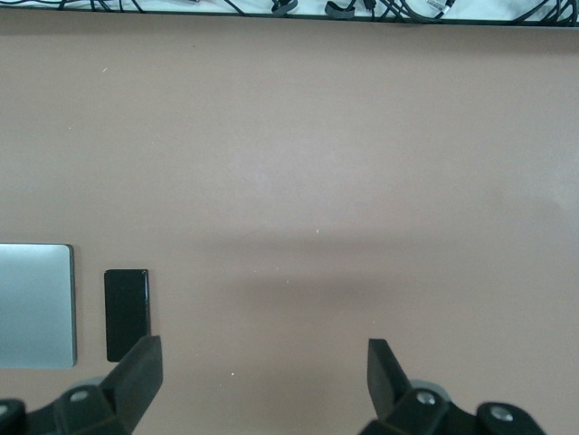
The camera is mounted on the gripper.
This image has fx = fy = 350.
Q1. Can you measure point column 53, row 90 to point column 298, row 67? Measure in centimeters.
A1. 39.9 centimeters

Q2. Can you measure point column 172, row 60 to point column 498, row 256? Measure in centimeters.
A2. 62.4 centimeters

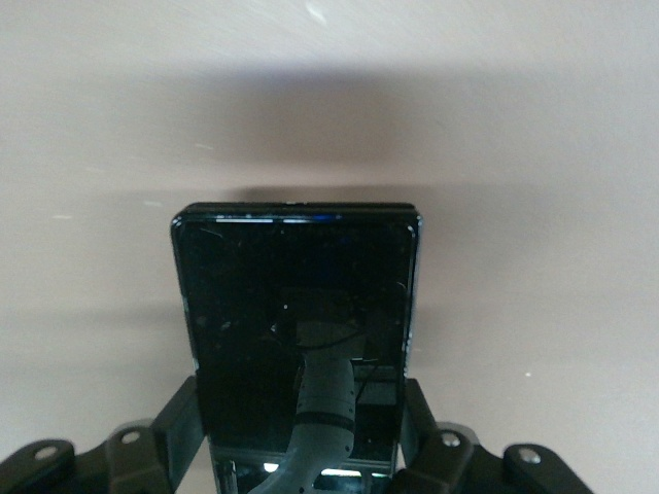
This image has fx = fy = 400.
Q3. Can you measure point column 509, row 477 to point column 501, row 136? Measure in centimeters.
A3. 11.0 centimeters

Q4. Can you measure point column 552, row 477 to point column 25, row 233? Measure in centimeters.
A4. 19.6 centimeters

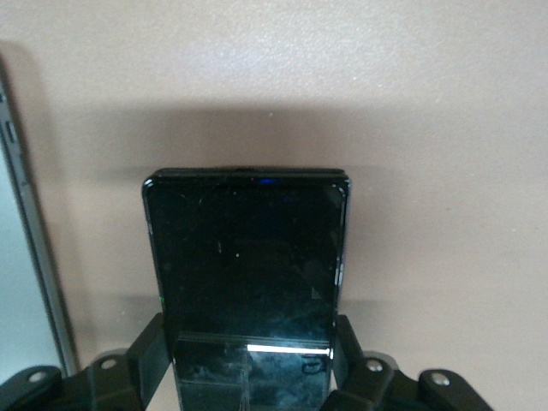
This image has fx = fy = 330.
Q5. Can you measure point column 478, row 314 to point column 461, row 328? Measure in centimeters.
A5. 1.0 centimeters

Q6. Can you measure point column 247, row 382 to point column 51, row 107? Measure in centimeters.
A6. 13.8 centimeters

